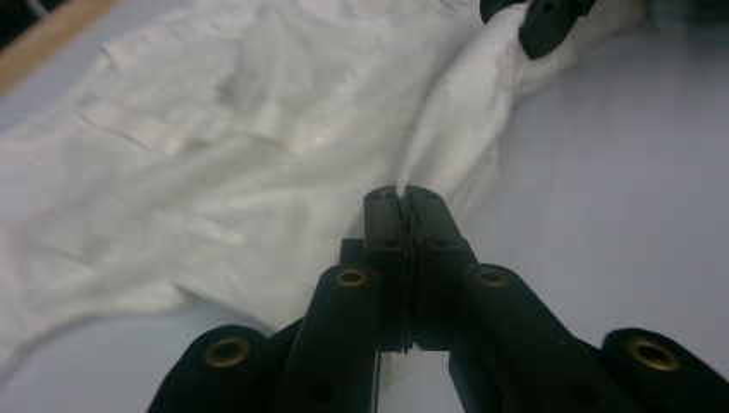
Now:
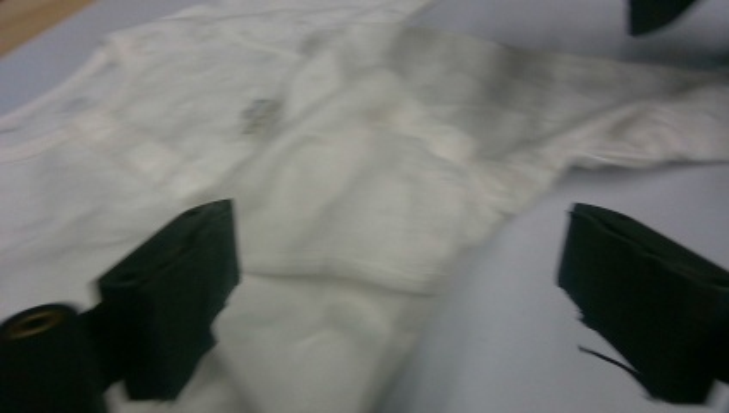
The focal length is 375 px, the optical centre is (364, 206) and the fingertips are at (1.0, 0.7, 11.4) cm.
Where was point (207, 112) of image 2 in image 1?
[188, 90]
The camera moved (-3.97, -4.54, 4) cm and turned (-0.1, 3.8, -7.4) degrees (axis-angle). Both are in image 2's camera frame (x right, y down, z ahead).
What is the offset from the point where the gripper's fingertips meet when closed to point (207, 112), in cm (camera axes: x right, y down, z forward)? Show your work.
Same point in image 1: (188, 90)
Lens distortion: small
Corrected for the turn = (188, 90) rotated by (0.1, -3.8, 7.4) degrees = (174, 61)
Disparity in y = 61 - 112 = -51 px
Pixels from centre = 61 - 206 = -145 px
Depth = (focal length · move down - pixels from centre · move ahead) / disparity = (375 · (-4.54) - (-145) · 4) / (-51) = (-1702.5 - (-580)) / (-51) = -1122.5 / (-51) = 22.0 cm
Right of the camera = (x - centre x) · depth / focal length = (207 - 364) · 22.0 / 375 = -9.2 cm
Down from the camera = (y - centre y) · depth / focal length = (112 - 206) · 22.0 / 375 = -5.5 cm
From the fingertips = (right, down, depth) - fingertips = (-9.2, -5.5, 22.0) - (1.0, 0.7, 11.4) = (-10.2, -6.2, 10.6) cm
Between the fingers? no
